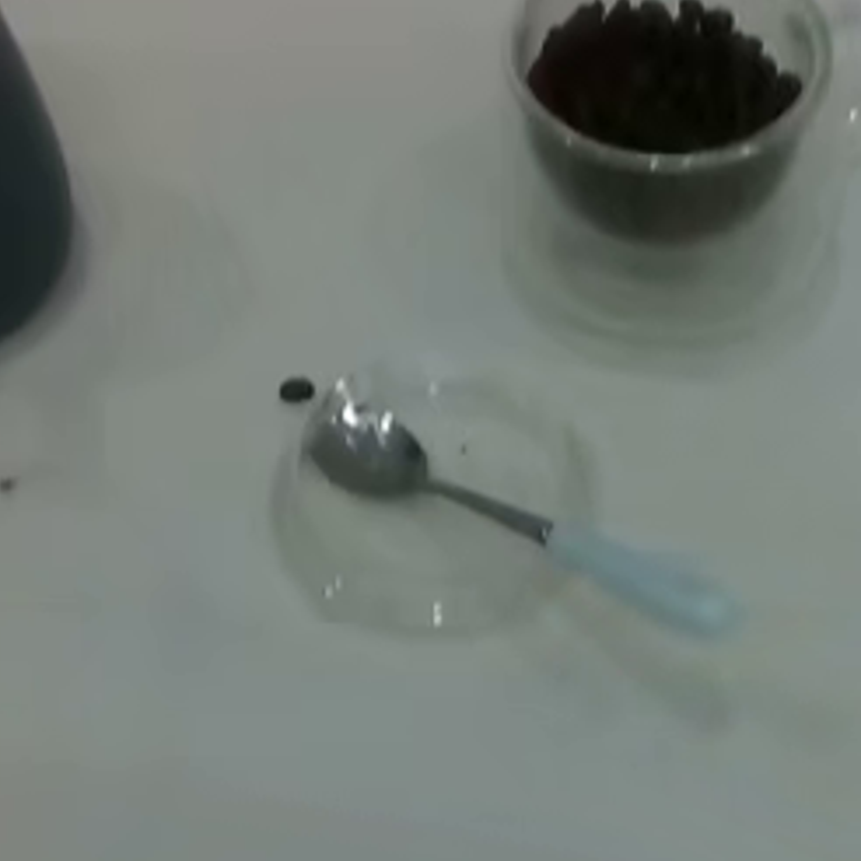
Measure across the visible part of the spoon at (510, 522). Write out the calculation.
Actual size: about 13.2 cm
Endpoints: (308, 421), (727, 631)
Size in pixels = sqrt((727 - 308)^2 + (631 - 421)^2) = 469 px
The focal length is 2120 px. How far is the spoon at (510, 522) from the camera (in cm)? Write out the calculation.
Depth = focal length * actual size / size in pixels = 2120 * 13.2 / 469 = 59.7 cm
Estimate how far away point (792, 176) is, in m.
0.647
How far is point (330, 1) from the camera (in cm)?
68.1
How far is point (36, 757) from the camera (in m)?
0.535
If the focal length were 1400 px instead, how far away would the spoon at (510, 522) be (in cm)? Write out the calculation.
Depth = focal length * actual size / size in pixels = 1400 * 13.2 / 469 = 39.4 cm
